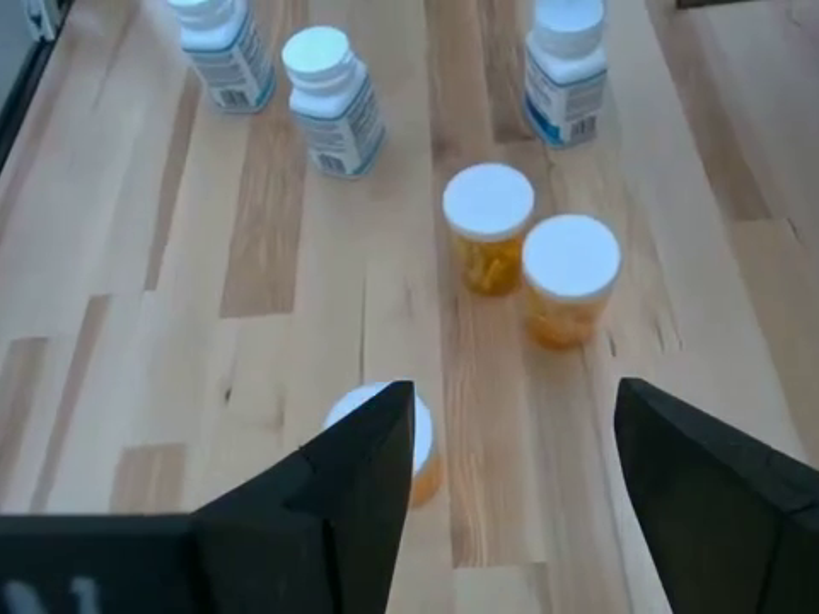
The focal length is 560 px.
1. If I put my fingers on the left side of the white bottle seen at 333,104, from the camera's view, are they between the white bottle seen at 333,104 and the white cap seen at 488,190?
No.
2. Imagine a barrier running down the left edge of the frame. Which would be nearer to it sideways, the white cap seen at 488,190 or the white bottle seen at 333,104?
The white bottle.
